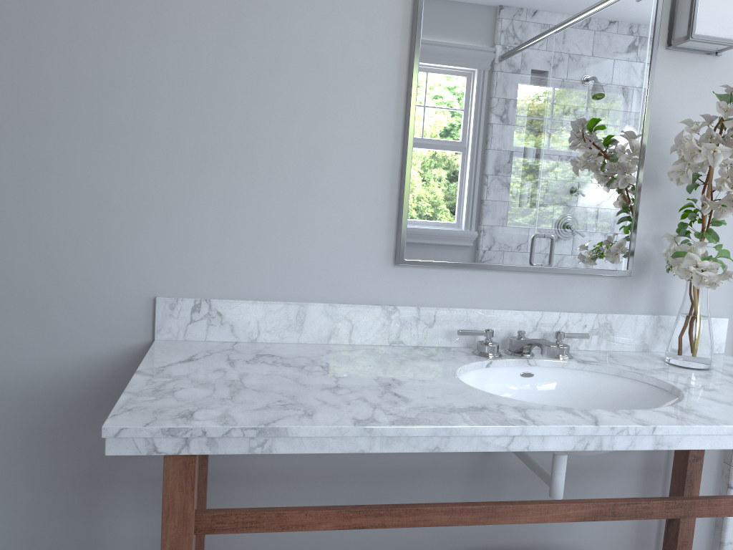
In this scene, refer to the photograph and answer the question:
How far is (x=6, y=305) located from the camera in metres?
1.54

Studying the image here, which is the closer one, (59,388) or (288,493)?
(59,388)

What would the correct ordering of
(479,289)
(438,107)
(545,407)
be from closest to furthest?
(545,407) → (438,107) → (479,289)

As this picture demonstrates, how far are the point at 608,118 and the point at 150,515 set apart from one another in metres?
1.64

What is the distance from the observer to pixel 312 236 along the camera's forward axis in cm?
167

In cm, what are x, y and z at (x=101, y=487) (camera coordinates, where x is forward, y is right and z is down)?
(164, -69, 55)

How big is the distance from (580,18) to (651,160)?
0.45 metres

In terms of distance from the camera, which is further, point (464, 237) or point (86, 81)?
point (464, 237)

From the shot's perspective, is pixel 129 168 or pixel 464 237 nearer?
pixel 129 168

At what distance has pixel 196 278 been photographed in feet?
5.33

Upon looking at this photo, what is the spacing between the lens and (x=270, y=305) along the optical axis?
1.65 meters

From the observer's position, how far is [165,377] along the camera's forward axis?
1286mm

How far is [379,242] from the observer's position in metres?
1.70

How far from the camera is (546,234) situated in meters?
1.76

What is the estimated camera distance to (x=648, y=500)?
127 cm

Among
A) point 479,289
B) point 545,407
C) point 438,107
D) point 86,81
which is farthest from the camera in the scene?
point 479,289

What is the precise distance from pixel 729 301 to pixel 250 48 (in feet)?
5.17

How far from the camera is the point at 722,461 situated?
200cm

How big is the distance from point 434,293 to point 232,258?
0.56 m

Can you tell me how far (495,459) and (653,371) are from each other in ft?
1.67

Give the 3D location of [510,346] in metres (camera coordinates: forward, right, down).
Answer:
(1.73, 0.39, 0.19)

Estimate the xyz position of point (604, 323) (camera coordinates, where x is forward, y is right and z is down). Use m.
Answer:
(1.84, 0.69, 0.14)

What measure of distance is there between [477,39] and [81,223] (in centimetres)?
111
